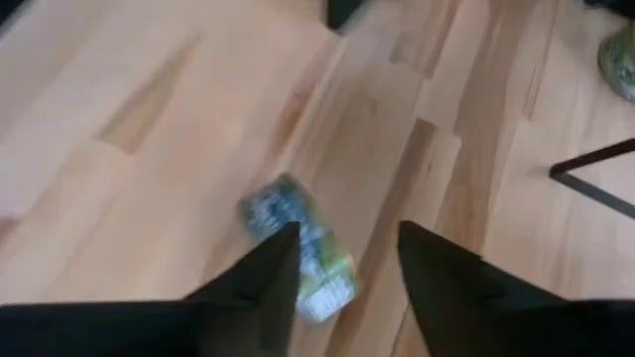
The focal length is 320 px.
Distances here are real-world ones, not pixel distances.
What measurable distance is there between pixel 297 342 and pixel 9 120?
25.5 cm

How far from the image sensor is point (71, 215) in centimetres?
21.7

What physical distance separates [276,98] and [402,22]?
0.466 feet

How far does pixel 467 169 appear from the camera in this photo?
26.9 cm

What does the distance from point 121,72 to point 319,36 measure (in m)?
0.162

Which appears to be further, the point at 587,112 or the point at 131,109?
the point at 587,112

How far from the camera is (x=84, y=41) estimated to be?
0.248m

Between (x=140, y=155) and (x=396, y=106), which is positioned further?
(x=396, y=106)

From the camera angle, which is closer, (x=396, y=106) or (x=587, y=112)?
(x=396, y=106)

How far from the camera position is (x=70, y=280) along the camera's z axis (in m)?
0.208

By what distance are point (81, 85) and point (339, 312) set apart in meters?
0.254

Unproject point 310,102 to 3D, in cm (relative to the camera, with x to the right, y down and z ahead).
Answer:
(-1.1, -6.3, 26.3)

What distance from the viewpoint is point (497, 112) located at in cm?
28.8

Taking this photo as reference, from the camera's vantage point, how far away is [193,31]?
0.264 meters

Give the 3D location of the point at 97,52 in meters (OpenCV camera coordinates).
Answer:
(-0.176, -0.099, 0.248)

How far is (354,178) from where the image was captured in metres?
0.253

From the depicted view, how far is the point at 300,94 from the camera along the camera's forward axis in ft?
0.866

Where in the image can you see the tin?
(315, 260)
